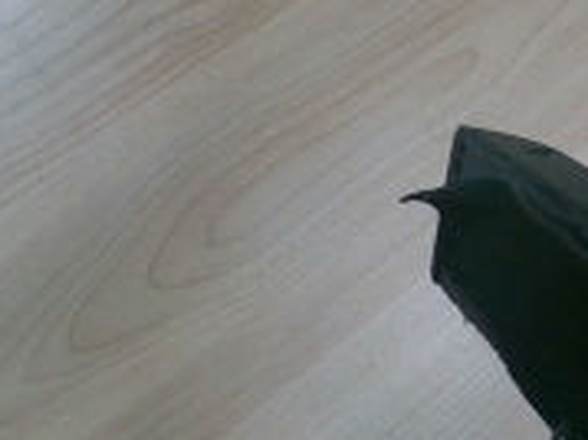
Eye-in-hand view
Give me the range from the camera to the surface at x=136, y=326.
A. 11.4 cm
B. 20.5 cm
B. 20.5 cm

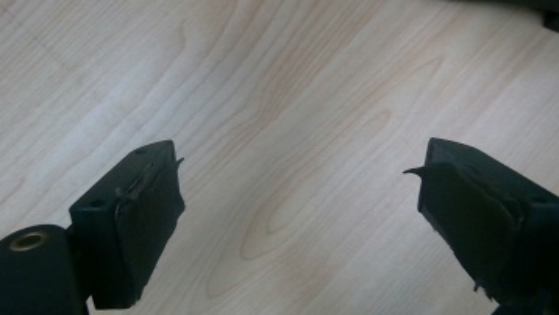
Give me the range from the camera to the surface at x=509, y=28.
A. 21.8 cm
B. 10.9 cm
A. 21.8 cm

